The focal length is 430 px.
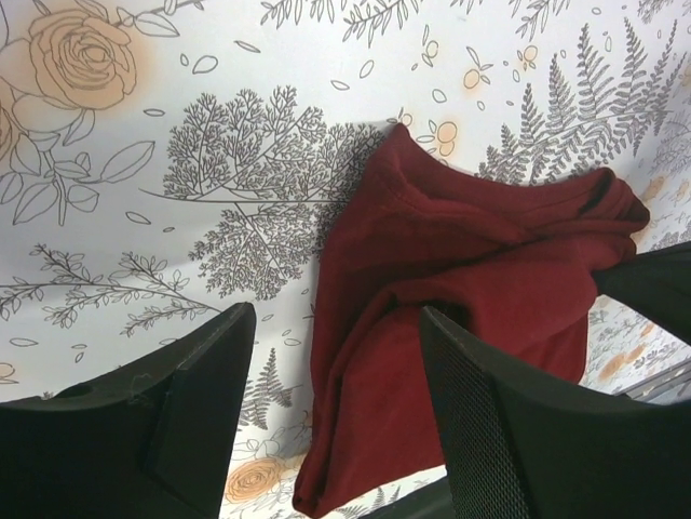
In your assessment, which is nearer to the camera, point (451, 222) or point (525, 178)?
point (451, 222)

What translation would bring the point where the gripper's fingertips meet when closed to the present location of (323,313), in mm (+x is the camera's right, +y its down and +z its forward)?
(-5, 5, 50)

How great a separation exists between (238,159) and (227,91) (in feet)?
0.078

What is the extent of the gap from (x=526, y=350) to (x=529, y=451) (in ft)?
0.756

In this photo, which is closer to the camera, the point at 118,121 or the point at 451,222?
the point at 118,121

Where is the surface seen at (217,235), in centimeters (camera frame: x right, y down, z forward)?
(-4.7, -1.1, 16.5)

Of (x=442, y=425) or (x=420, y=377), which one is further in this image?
(x=420, y=377)

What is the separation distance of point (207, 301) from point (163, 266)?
0.025 meters

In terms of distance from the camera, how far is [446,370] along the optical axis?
0.365 feet

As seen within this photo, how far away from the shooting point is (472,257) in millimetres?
224

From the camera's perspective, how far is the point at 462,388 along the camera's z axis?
0.318 feet

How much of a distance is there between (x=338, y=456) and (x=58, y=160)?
175 mm

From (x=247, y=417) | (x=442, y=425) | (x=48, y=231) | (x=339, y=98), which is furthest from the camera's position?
(x=247, y=417)

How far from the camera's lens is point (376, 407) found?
207 millimetres

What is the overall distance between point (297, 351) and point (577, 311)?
15.9 centimetres

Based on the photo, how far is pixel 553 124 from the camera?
0.220 metres

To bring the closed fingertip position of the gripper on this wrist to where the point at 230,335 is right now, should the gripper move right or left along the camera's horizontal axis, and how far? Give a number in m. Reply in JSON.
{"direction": "left", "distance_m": 0.029}

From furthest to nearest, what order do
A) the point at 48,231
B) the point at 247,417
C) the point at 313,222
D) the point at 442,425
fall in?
the point at 247,417, the point at 313,222, the point at 48,231, the point at 442,425

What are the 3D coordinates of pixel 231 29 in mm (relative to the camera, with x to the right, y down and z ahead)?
(-33, -73, 131)

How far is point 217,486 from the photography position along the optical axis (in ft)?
0.357

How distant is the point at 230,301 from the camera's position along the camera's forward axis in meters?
0.184

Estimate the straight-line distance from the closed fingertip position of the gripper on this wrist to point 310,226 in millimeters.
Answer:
49

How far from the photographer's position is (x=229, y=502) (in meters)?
0.261

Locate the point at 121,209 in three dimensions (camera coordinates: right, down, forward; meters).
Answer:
(-0.074, -0.019, 0.144)

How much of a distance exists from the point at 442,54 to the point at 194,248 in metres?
0.125

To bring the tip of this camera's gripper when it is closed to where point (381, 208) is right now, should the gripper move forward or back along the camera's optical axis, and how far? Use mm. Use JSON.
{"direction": "forward", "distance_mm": 24}

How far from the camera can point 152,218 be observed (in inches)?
5.92
